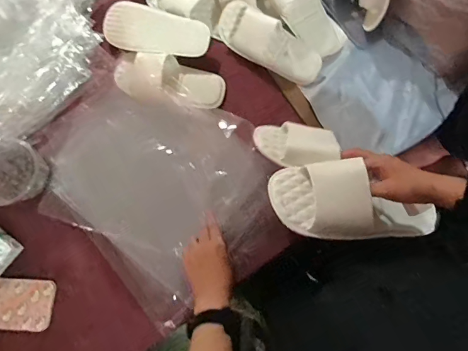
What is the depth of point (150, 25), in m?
0.78
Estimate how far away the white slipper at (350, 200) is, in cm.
54.9
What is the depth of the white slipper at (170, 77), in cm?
77.2
